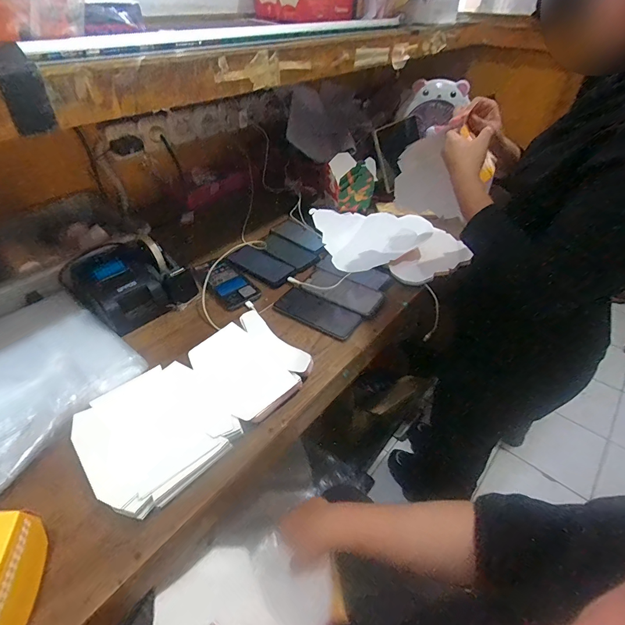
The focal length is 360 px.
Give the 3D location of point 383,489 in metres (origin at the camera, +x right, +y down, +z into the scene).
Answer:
(0.249, 0.622, 1.279)

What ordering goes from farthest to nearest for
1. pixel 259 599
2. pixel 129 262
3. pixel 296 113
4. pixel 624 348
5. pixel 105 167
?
pixel 624 348
pixel 296 113
pixel 105 167
pixel 129 262
pixel 259 599

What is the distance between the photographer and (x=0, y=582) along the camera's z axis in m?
0.322

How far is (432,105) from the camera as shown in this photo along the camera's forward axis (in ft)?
3.674

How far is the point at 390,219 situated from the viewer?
950mm

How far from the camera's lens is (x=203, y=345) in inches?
24.46

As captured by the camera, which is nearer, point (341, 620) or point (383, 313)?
point (341, 620)

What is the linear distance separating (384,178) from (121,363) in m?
0.784

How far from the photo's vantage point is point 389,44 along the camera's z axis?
33.60 inches

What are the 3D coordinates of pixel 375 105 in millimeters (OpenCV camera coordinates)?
(183, -606, 1063)

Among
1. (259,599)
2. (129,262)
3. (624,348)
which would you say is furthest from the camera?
(624,348)

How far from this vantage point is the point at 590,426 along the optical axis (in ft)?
4.269

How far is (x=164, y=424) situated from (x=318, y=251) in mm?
488

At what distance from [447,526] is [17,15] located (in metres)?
0.779

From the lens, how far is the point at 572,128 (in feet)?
1.729

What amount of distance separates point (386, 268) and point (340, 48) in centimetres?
43.8

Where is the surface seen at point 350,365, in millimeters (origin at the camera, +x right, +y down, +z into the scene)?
(64, 90, 624)

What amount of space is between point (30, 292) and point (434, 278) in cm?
79.0

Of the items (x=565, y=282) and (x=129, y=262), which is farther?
(x=129, y=262)

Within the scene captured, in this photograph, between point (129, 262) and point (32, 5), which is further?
point (129, 262)

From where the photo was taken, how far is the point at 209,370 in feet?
1.937

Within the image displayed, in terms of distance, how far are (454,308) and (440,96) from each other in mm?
724

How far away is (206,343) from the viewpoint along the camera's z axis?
0.624 m
